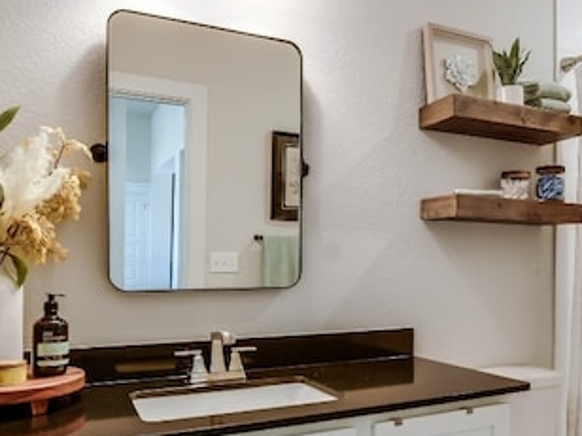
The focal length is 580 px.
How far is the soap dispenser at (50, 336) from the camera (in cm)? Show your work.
Endpoints: (51, 294), (50, 376)
Real size: about 17.9 cm
Size in the image = sqrt((51 - 50)^2 + (376 - 294)^2) = 82 px
Depth = focal length * real size / size in the image = 580 * 17.9 / 82 = 126.6 cm
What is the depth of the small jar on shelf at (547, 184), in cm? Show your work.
Endpoints: (549, 164), (549, 201)
Real size: about 13.0 cm
Size in the image = 201 - 164 = 37 px
Depth = focal length * real size / size in the image = 580 * 13.0 / 37 = 203.8 cm
